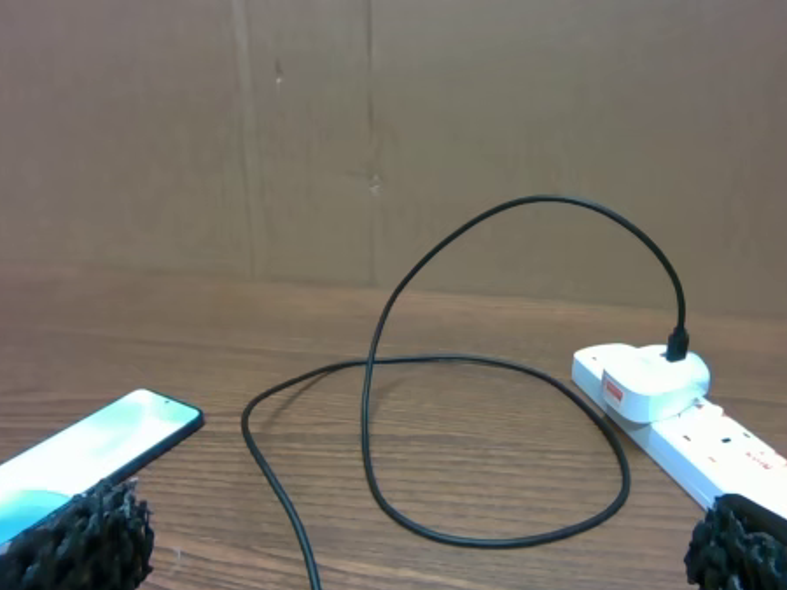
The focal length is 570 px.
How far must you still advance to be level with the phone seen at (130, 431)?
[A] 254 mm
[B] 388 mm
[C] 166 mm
A
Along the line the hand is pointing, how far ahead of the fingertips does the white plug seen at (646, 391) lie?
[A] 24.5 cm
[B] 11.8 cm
A
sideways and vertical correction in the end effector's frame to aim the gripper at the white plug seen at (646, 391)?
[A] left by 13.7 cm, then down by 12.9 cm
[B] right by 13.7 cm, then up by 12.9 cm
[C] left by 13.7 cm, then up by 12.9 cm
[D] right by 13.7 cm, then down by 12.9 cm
D
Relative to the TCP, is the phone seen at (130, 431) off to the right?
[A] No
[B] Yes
A
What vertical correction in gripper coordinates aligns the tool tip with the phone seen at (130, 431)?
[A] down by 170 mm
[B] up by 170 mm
A
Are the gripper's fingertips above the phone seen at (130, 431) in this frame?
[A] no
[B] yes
A
